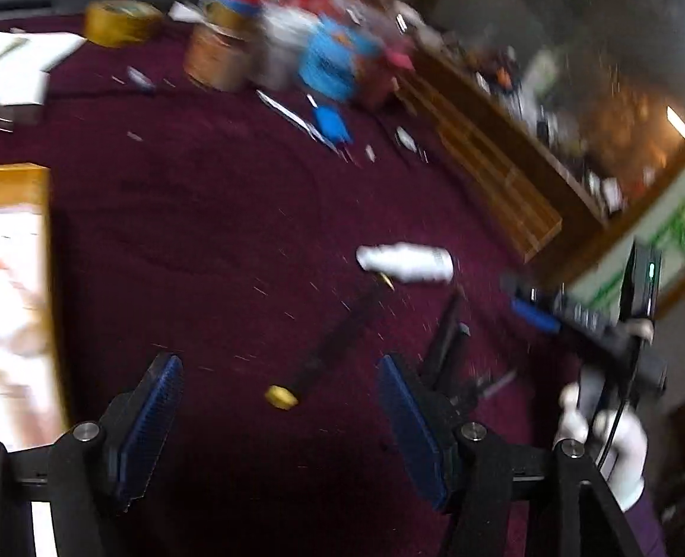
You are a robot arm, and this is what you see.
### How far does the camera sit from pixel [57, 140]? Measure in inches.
~9.1 inches

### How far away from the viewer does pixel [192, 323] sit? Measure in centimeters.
~21.2 centimeters

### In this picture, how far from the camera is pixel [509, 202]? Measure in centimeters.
~103.3 centimeters

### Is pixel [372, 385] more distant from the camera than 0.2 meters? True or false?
true

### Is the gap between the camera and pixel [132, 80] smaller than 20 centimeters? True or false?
false

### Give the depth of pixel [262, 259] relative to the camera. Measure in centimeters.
~27.2 centimeters

